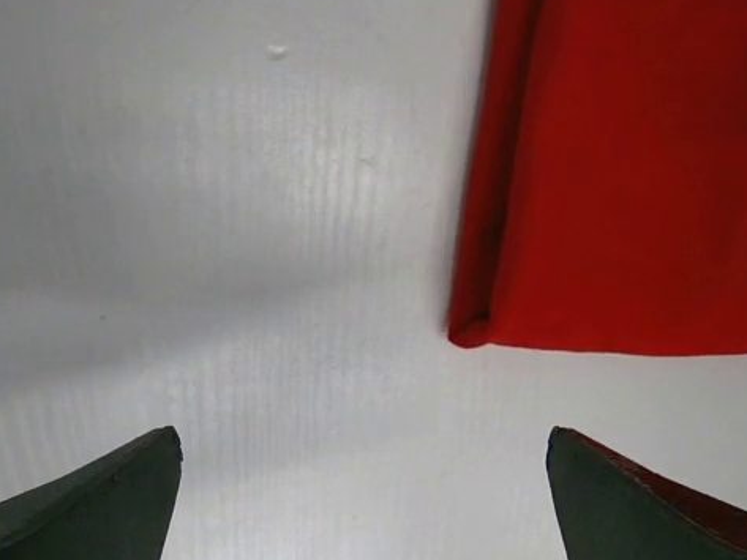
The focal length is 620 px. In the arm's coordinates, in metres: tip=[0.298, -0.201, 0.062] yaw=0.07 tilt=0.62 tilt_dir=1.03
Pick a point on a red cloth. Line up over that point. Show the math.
Red cloth: at (668, 202)
Spot straight below the gripper: (298, 363)
Error right in the image ~ 0.129 m
Error up in the image ~ 0.046 m
Image right, in the arm's axes = (cos(yaw), sin(yaw)) = (cos(0.07), sin(0.07)) = (0.998, 0.070)
Image up, in the arm's axes = (-sin(yaw), cos(yaw)) = (-0.070, 0.998)
Move = error right * image right + error up * image up = 0.129 * (0.998, 0.070) + 0.046 * (-0.070, 0.998) = (0.126, 0.055) m
New position = tip + move = (0.298, -0.201) + (0.126, 0.055) = (0.424, -0.146) m
Length of the move = sqrt(0.126**2 + 0.055**2) = 0.137 m
Lined up before the move (within 0.02 m)? 0.137 >= 0.02, so no
